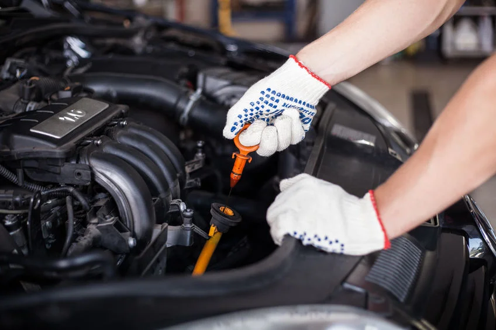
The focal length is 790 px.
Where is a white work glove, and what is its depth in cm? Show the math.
Pixel: (326, 217)
Edge pixels: (274, 202), (387, 237)
Apparent size = sqrt((387 - 274)**2 + (237 - 202)**2) = 118 px
Actual size ~ 16.3 cm
Distance from the camera = focal length * actual size / apparent size = 790 * 16.3 / 118 = 109.1 cm
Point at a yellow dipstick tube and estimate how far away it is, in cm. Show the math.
Pixel: (209, 246)
Edge pixels: (196, 275), (227, 208)
Apparent size = sqrt((227 - 196)**2 + (275 - 208)**2) = 74 px
Actual size ~ 11.3 cm
Distance from the camera = focal length * actual size / apparent size = 790 * 11.3 / 74 = 120.6 cm
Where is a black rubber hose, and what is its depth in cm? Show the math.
Pixel: (155, 97)
Edge pixels: (70, 76), (224, 119)
Apparent size = sqrt((224 - 70)**2 + (119 - 76)**2) = 160 px
Actual size ~ 30.0 cm
Distance from the camera = focal length * actual size / apparent size = 790 * 30.0 / 160 = 148.1 cm
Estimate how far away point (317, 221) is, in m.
1.071
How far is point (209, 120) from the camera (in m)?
1.448
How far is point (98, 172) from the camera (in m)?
1.155
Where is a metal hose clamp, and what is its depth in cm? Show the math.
Pixel: (190, 106)
Edge pixels: (181, 124), (200, 87)
Apparent size = sqrt((200 - 181)**2 + (124 - 87)**2) = 42 px
Actual size ~ 7.9 cm
Distance from the camera = focal length * actual size / apparent size = 790 * 7.9 / 42 = 148.6 cm
